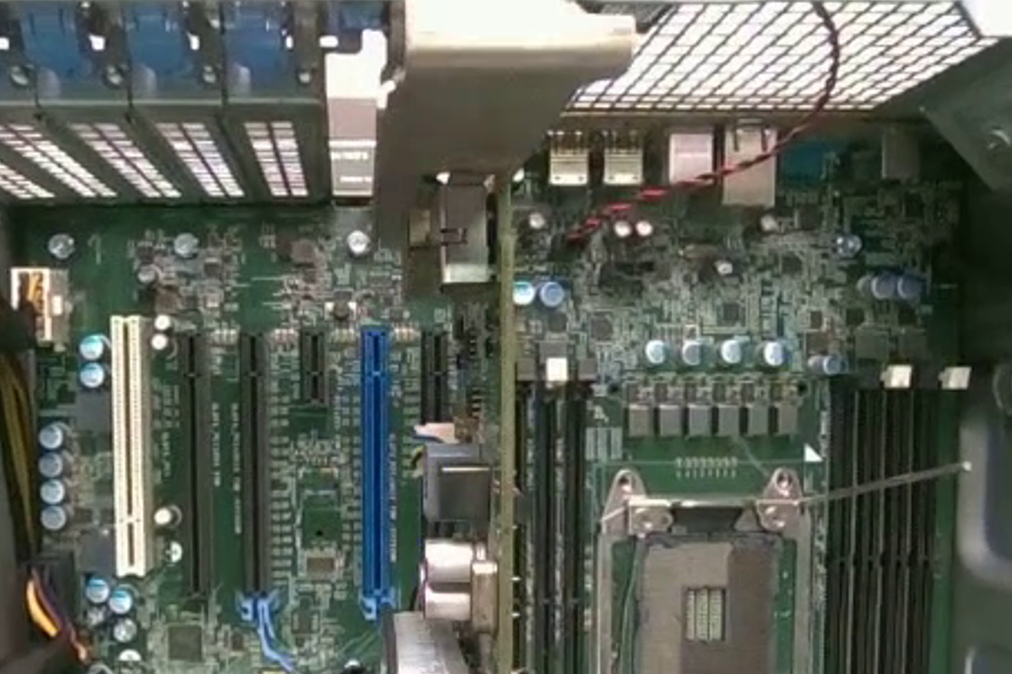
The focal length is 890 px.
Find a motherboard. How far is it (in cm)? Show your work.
Position in the image: (254, 370)
Endpoints: (43, 524), (941, 457)
Size in the image = √((941 − 43)² + (524 − 457)²) = 900 px
Actual size ≈ 31.1 cm
Depth = focal length × actual size / size in the image = 890 × 31.1 / 900 = 30.8 cm
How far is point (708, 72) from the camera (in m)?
0.23
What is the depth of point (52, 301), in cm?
27.7
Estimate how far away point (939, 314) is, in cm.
30.6
